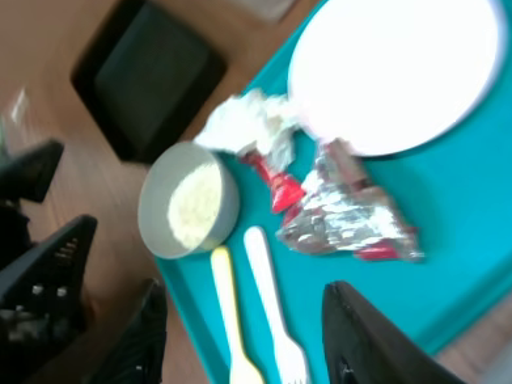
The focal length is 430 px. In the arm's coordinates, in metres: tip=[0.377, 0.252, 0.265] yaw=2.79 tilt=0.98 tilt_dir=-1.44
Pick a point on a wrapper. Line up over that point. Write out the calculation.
Wrapper: at (346, 219)
Going straight down, the gripper lands at: (460, 317)
Offset right in the image ≈ -0.065 m
Offset up in the image ≈ 0.072 m
Image right, in the arm's axes = (cos(yaw), sin(yaw)) = (cos(2.79), sin(2.79)) = (-0.939, 0.344)
Image up, in the arm's axes = (-sin(yaw), cos(yaw)) = (-0.344, -0.939)
Move = offset right · image right + offset up · image up = -0.065 · (-0.939, 0.344) + 0.072 · (-0.344, -0.939) = (0.036, -0.090) m
New position = tip + move = (0.377, 0.252) + (0.036, -0.090) = (0.413, 0.162) m
Length of the move = √(0.036² + (-0.090)²) = 0.097 m
Lined up before moving (within 0.02 m)? 0.097 ≥ 0.02, so no
